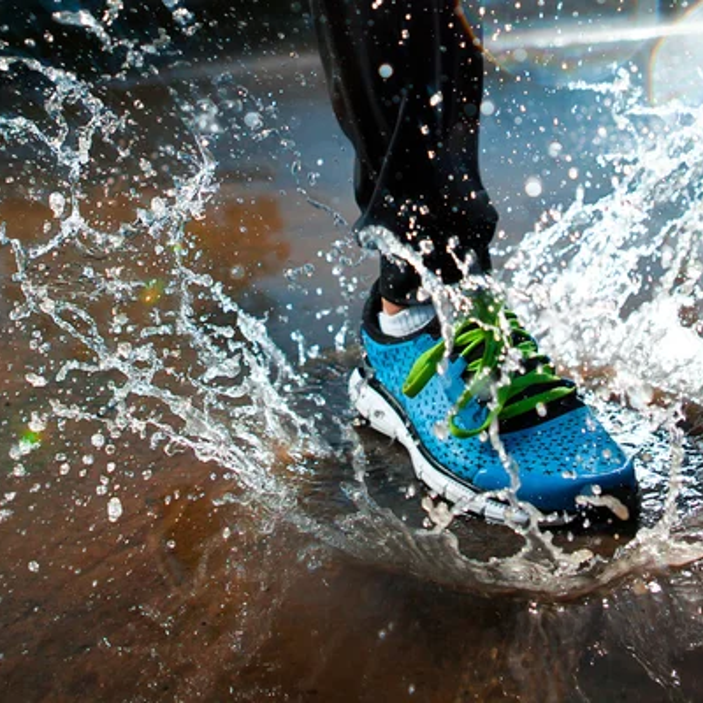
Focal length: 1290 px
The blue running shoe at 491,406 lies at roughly 93.6 centimetres from the camera.
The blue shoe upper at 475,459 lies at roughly 92.8 centimetres from the camera.
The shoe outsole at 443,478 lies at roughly 94.3 centimetres from the camera.
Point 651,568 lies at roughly 84.0 centimetres from the camera.
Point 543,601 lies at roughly 82.1 centimetres from the camera.
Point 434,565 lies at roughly 86.5 centimetres from the camera.
